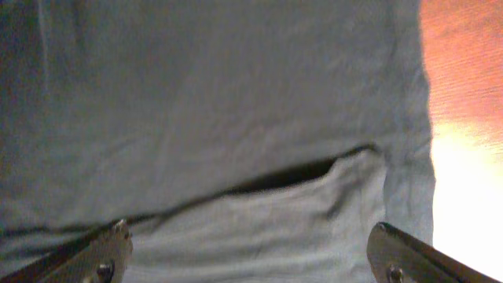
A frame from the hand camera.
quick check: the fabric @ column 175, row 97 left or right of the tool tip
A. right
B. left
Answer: B
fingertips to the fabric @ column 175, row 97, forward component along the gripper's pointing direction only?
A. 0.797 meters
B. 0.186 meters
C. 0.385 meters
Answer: B
